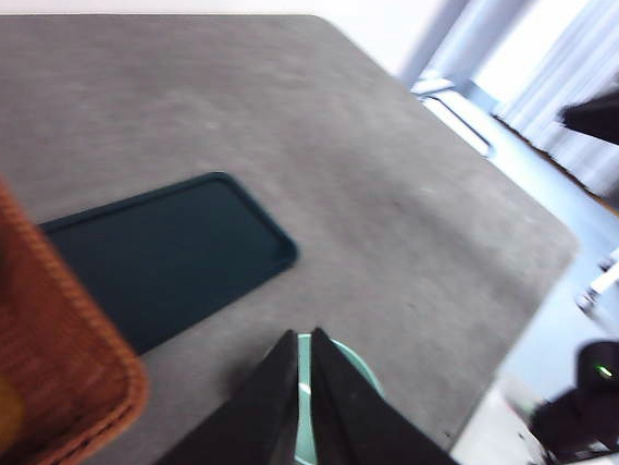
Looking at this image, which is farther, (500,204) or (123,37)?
(500,204)

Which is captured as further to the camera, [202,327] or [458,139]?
[458,139]

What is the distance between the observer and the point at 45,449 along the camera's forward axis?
348 millimetres

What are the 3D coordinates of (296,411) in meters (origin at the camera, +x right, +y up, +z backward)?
(-0.003, -0.041, -0.114)

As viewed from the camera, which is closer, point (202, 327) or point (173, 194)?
point (202, 327)

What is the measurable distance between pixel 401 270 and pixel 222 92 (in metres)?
0.394

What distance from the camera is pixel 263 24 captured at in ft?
3.312

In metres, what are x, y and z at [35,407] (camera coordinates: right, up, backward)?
(-0.203, -0.130, -0.368)

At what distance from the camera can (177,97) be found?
0.719m

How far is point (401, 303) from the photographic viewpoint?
0.629 metres

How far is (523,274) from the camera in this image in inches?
31.30

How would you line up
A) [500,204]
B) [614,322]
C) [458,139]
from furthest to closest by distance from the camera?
[614,322]
[458,139]
[500,204]

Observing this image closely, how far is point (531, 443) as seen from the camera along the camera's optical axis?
55.8 centimetres

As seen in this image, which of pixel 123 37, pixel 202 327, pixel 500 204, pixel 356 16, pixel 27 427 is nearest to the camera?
pixel 27 427

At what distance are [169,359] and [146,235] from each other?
14.4cm

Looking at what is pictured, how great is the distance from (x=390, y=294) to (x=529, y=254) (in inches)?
13.83

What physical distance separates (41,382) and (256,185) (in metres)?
0.358

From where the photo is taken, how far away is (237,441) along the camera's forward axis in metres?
0.076

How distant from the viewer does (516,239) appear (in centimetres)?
86.2

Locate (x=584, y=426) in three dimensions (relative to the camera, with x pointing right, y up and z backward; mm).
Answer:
(285, -201, -520)

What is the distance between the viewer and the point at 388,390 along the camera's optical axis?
52.8 cm

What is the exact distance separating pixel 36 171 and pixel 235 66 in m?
0.426

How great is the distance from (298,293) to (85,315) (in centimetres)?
24.8
